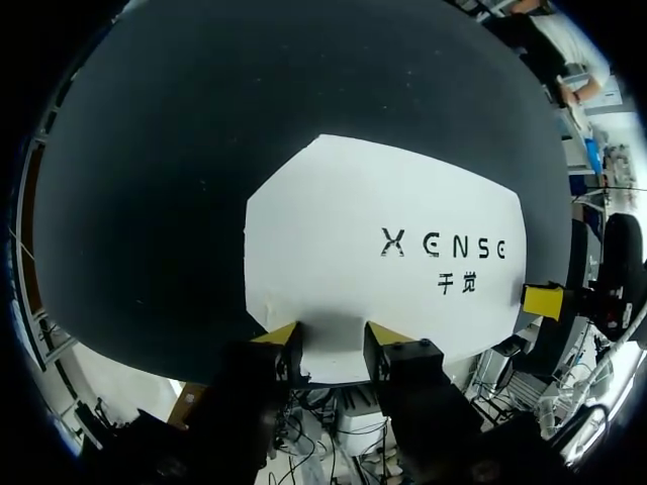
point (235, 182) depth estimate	0.138 m
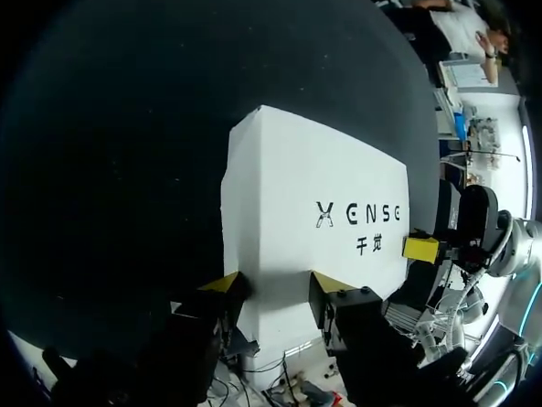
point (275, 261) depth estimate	0.106 m
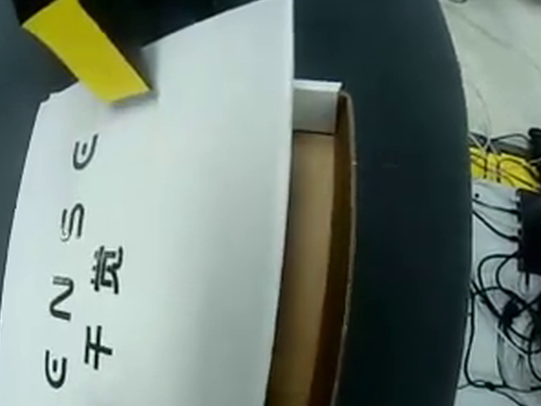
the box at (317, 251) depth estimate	0.173 m
